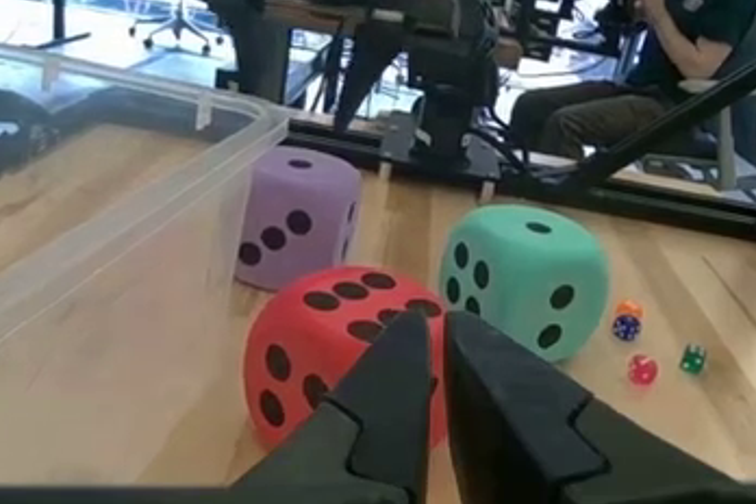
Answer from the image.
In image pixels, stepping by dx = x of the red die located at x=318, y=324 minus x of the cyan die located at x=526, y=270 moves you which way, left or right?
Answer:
Left
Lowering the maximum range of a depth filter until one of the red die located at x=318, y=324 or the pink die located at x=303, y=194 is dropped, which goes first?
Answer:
The pink die
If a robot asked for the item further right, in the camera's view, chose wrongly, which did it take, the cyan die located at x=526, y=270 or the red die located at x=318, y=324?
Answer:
The red die
